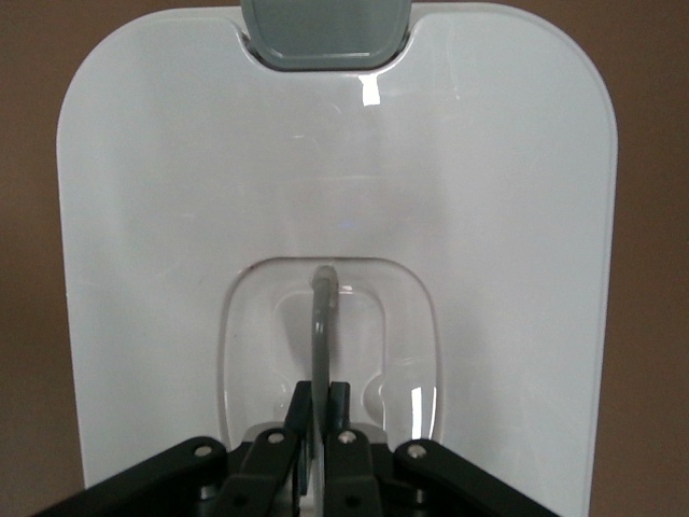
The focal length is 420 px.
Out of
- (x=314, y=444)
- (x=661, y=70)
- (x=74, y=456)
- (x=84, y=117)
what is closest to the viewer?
(x=314, y=444)

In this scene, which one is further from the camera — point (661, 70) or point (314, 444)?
point (661, 70)

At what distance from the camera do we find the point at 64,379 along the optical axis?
41.0cm

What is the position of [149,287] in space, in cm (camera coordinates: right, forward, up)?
(-8.4, 17.5, -1.0)

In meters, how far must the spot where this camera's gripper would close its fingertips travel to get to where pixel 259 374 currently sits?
0.04

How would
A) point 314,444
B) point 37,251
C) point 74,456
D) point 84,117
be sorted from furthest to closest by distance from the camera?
point 74,456 > point 37,251 > point 84,117 > point 314,444

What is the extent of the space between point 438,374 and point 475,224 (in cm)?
6.3

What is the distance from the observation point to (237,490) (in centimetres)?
8.9

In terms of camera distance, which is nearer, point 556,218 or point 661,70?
point 556,218

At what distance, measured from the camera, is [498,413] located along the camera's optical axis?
6.82 inches

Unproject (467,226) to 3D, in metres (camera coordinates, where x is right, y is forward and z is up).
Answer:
(0.047, 0.164, 0.014)

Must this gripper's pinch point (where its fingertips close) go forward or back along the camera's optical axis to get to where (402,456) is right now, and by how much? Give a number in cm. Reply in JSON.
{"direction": "back", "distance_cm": 5.6}

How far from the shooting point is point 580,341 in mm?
167

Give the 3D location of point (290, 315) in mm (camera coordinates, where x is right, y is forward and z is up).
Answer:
(-24, 175, -22)

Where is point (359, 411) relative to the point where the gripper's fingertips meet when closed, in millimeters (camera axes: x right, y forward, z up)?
(15, 14, -1)

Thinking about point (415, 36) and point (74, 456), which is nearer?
point (415, 36)

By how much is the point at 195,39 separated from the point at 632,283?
15.04 inches

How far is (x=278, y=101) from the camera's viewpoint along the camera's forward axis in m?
0.16

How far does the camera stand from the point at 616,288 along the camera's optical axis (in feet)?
1.19

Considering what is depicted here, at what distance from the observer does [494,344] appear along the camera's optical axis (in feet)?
0.55

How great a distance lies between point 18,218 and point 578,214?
18.08 inches

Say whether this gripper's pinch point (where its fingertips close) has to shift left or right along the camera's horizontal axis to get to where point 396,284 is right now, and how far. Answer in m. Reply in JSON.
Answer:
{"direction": "right", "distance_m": 0.030}

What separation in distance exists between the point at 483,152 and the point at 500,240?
0.114 feet

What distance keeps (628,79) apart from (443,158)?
283 mm

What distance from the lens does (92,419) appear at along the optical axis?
0.18m

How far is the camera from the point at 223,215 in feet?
0.56

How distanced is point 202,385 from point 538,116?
0.17m
